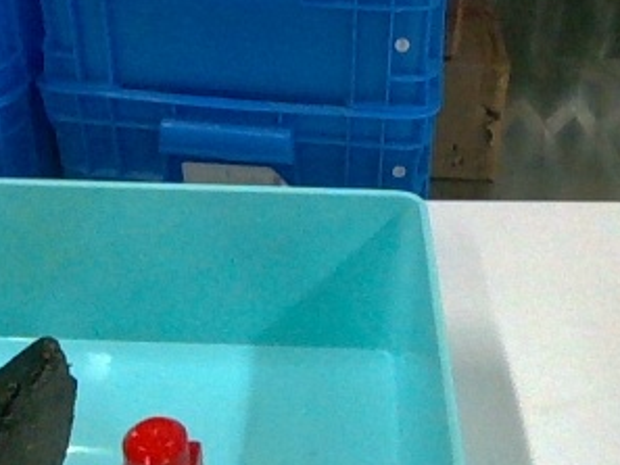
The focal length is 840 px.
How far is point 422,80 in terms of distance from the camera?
620mm

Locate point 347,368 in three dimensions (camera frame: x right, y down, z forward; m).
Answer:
(0.020, 0.072, 0.459)

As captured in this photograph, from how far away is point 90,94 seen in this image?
648 mm

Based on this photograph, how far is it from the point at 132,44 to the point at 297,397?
0.320 m

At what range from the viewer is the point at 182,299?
46.1cm

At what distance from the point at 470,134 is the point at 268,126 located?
51.6cm

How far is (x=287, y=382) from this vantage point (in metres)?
0.450

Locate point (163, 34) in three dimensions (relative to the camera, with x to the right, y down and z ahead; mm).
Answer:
(-110, -149, 622)

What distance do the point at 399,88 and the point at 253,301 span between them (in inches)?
9.45

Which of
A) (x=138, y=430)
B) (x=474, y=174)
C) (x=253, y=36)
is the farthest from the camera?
(x=474, y=174)

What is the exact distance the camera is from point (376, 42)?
1.987ft

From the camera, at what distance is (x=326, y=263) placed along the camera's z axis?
44.5 cm

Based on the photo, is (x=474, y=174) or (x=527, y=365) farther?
(x=474, y=174)

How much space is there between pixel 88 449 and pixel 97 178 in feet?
1.072

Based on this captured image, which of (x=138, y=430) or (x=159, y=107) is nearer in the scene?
(x=138, y=430)

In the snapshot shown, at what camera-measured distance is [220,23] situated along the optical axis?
2.006 ft

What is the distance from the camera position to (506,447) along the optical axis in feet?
1.390

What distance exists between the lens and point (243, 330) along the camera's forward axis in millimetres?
469

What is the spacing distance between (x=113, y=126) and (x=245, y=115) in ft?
0.356

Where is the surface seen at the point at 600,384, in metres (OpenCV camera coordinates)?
(0.157, 0.083, 0.460)

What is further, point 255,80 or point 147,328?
point 255,80

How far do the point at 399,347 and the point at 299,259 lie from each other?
7.2 centimetres

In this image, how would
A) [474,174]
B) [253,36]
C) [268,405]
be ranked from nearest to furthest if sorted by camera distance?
1. [268,405]
2. [253,36]
3. [474,174]
